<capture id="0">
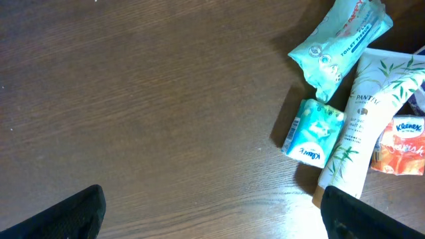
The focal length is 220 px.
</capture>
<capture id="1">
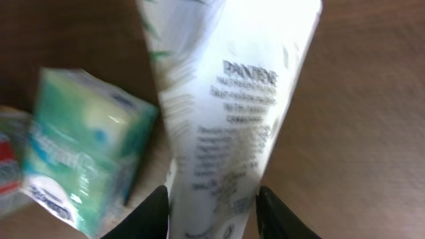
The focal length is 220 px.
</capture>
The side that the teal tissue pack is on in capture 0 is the right.
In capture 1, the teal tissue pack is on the left.
